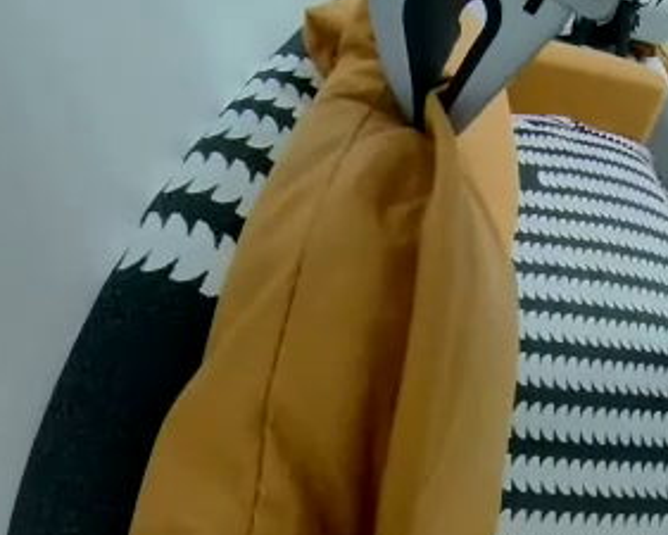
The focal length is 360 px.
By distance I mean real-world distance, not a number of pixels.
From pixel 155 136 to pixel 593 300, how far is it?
52.7 cm

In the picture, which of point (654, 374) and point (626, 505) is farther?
point (654, 374)

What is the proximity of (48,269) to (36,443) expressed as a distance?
89 mm

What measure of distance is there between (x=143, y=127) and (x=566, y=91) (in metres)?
0.822

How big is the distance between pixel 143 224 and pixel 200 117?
116 millimetres

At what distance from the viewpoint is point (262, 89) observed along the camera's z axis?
348 millimetres

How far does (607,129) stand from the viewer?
2.368 ft

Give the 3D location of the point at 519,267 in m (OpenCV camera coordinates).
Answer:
(0.261, -0.012, 0.487)

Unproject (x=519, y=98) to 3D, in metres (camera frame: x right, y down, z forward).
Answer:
(0.386, -0.394, 0.757)

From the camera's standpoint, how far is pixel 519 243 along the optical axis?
1.692 ft

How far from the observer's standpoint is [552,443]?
324mm

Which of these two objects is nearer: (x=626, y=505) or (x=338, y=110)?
(x=338, y=110)

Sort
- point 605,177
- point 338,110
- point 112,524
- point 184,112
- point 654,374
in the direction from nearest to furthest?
point 112,524, point 338,110, point 184,112, point 654,374, point 605,177

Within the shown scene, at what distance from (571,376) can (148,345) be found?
443 mm

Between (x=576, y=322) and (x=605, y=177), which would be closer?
(x=576, y=322)

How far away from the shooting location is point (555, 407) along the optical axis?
1.151ft

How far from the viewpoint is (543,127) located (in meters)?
0.725

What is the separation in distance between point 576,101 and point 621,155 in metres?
0.152

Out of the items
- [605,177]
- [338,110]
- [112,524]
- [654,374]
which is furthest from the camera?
[605,177]

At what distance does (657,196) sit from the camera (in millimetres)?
595

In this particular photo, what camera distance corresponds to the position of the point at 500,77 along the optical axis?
177mm

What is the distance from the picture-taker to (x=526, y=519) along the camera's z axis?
0.276 meters

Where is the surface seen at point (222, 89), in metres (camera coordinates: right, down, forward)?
(-0.098, -0.162, 0.328)
